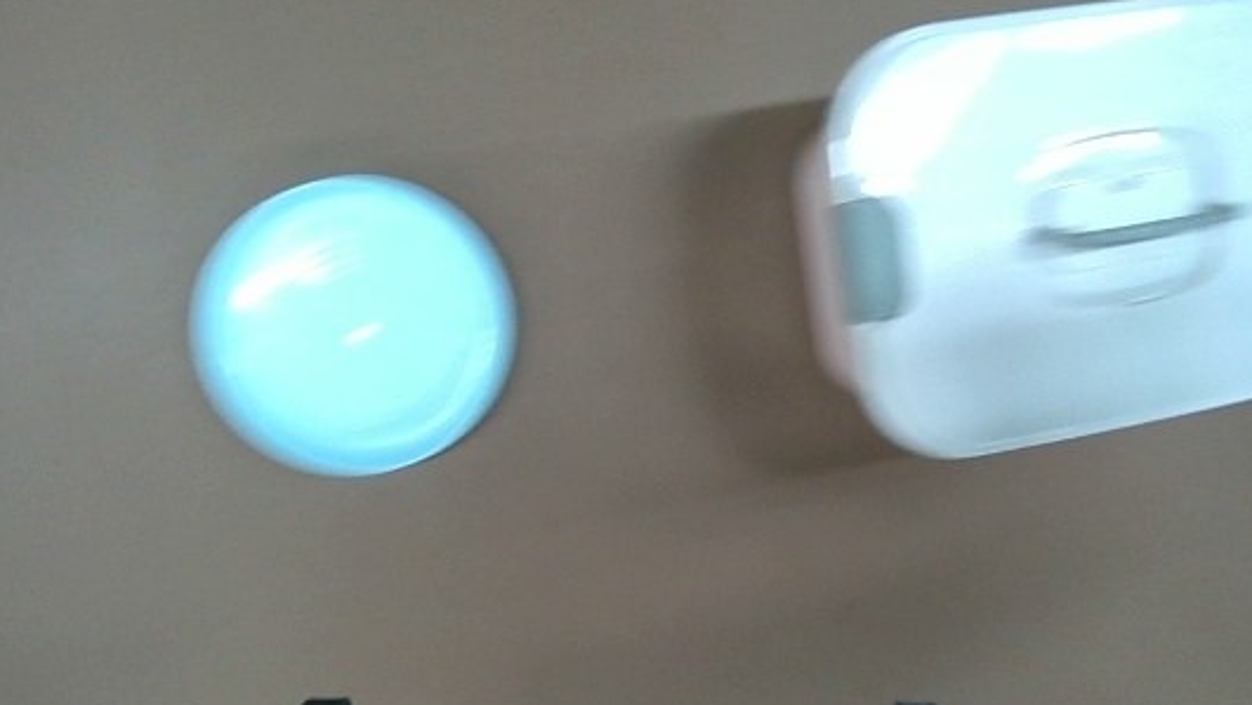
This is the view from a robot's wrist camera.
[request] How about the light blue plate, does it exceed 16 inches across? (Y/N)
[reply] N
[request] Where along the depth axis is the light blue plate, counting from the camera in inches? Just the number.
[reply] 22.9
